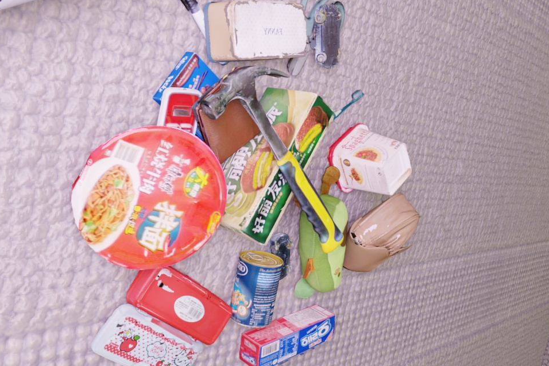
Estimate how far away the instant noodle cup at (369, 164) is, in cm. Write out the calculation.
Edge pixels: (327, 159), (409, 159)
Real span parallel to the image plane: about 15.6 cm
Span in pixels = 409 - 327 = 82 px
Focal length: about 530 px
Depth = focal length * real span / span in pixels = 530 * 15.6 / 82 = 100.8 cm
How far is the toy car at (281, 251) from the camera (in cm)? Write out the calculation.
Edge pixels: (280, 232), (280, 279)
Real span parallel to the image plane: about 8.5 cm
Span in pixels = 279 - 232 = 47 px
Depth = focal length * real span / span in pixels = 530 * 8.5 / 47 = 95.9 cm
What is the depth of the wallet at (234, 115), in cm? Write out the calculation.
Edge pixels: (193, 111), (249, 66)
Real span parallel to the image plane: about 10.4 cm
Span in pixels = sqrt((249 - 193)^2 + (111 - 66)^2) = 72 px
Depth = focal length * real span / span in pixels = 530 * 10.4 / 72 = 76.6 cm
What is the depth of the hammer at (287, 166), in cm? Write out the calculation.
Edge pixels: (207, 92), (341, 243)
Real span parallel to the image plane: about 28.8 cm
Span in pixels = sqrt((341 - 207)^2 + (243 - 92)^2) = 202 px
Depth = focal length * real span / span in pixels = 530 * 28.8 / 202 = 75.6 cm
